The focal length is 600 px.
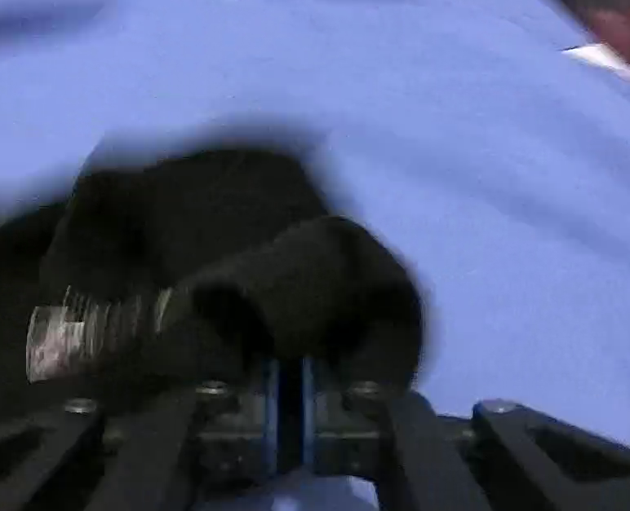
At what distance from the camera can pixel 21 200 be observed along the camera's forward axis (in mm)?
247

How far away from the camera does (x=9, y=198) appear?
248mm

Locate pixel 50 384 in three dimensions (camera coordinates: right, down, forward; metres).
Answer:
(-0.079, 0.040, 0.161)

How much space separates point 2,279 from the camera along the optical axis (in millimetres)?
190

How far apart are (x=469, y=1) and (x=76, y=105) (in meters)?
0.324

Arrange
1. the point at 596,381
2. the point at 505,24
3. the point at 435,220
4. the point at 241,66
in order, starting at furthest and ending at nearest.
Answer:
the point at 505,24, the point at 241,66, the point at 435,220, the point at 596,381

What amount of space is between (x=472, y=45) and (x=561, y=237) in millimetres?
195

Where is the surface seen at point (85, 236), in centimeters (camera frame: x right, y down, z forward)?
(-7.7, -0.5, 18.7)

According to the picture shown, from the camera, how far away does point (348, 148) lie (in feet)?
0.972

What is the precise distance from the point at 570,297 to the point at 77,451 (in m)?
0.220

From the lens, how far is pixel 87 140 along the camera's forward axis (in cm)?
28.5

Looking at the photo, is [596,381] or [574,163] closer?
[596,381]

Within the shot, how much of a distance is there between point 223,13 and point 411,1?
0.496 ft

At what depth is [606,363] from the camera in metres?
0.216

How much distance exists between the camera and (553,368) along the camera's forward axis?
0.212 m

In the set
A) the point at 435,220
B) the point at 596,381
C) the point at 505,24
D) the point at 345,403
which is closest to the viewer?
the point at 345,403

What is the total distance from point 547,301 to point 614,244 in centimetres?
6.1

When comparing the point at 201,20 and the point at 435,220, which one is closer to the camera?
the point at 435,220

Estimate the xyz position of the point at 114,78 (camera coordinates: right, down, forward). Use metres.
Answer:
(-0.121, -0.106, 0.328)

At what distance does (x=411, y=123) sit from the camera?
31.7 cm

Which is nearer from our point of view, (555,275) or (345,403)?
(345,403)

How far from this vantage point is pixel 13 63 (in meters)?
0.333

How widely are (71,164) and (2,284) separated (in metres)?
0.101
